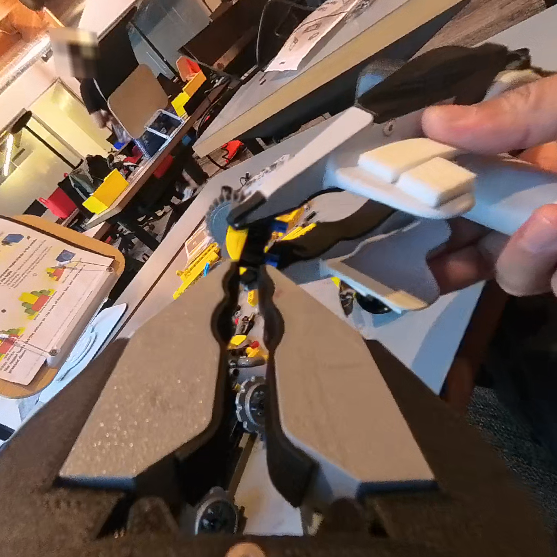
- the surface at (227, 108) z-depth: 93.1 cm
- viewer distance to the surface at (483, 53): 16.1 cm
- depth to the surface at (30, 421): 6.9 cm
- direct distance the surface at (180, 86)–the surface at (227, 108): 441.5 cm
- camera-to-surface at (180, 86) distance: 474.5 cm
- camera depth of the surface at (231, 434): 26.2 cm
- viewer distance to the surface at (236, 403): 25.8 cm
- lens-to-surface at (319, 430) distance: 7.2 cm
